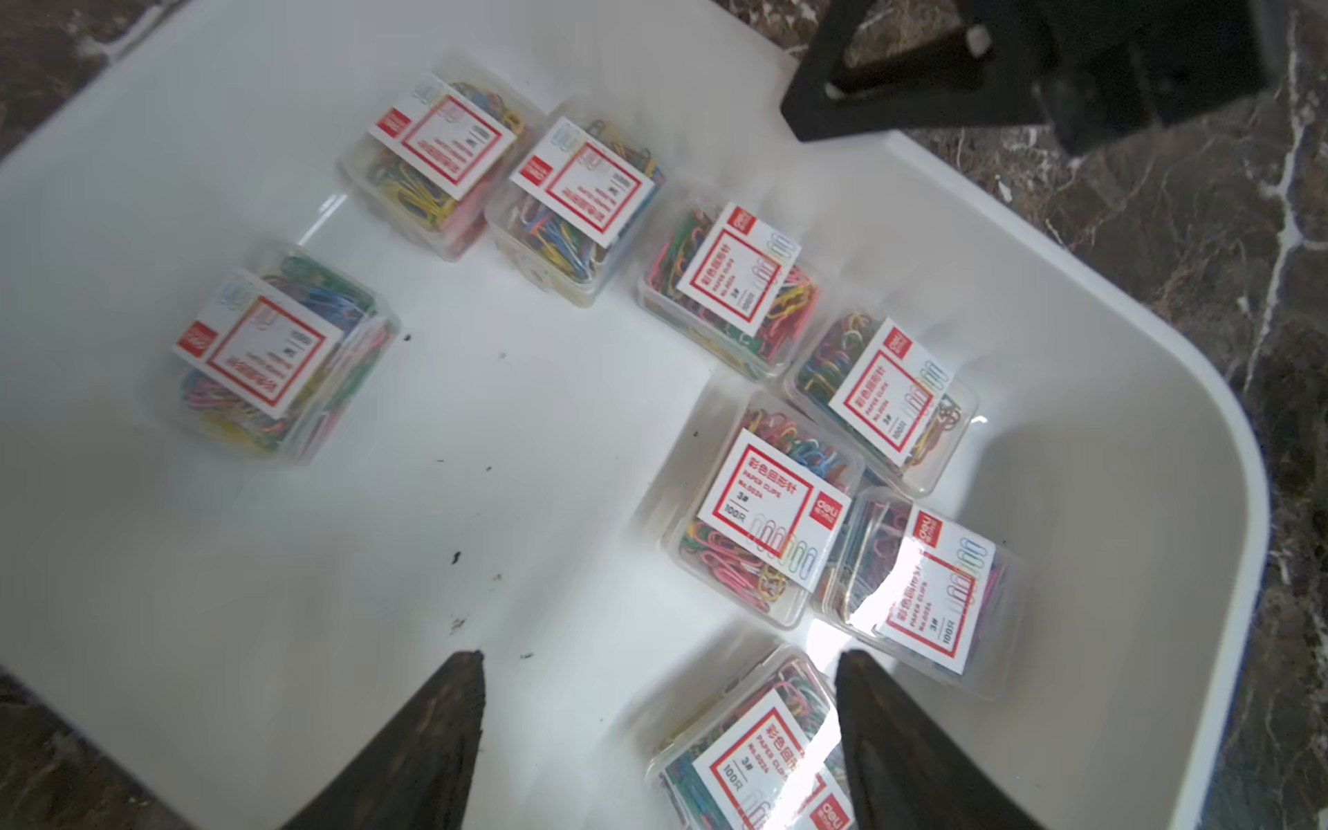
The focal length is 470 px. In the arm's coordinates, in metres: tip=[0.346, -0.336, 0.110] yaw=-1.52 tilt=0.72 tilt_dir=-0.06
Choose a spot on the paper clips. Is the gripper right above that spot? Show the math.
Paper clips: pixel (768, 503)
Going straight down, the gripper lands at: (637, 613)
Error right in the picture ≈ 0.045 m
Error up in the picture ≈ 0.037 m
Picture right, in the arm's axes = (cos(yaw), sin(yaw)) = (cos(-1.52), sin(-1.52)) = (0.051, -0.999)
Picture up, in the arm's axes = (-sin(yaw), cos(yaw)) = (0.999, 0.051)
Move = error right × picture right + error up × picture up = 0.045 × (0.051, -0.999) + 0.037 × (0.999, 0.051) = (0.039, -0.043) m
New position = tip + move = (0.346, -0.336) + (0.039, -0.043) = (0.385, -0.379) m
Distance to move = √(0.039² + (-0.043)²) = 0.058 m
Lined up (within 0.02 m)? 0.058 ≥ 0.02, so no
